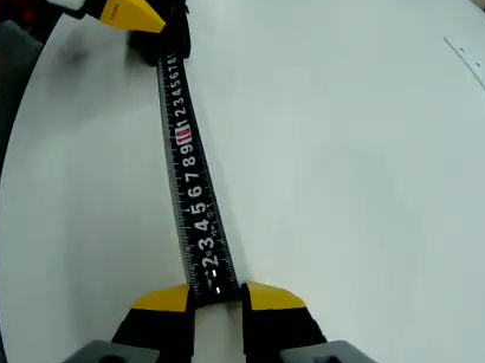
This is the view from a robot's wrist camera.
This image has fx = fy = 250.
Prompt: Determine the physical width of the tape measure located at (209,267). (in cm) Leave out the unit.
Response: 2.3

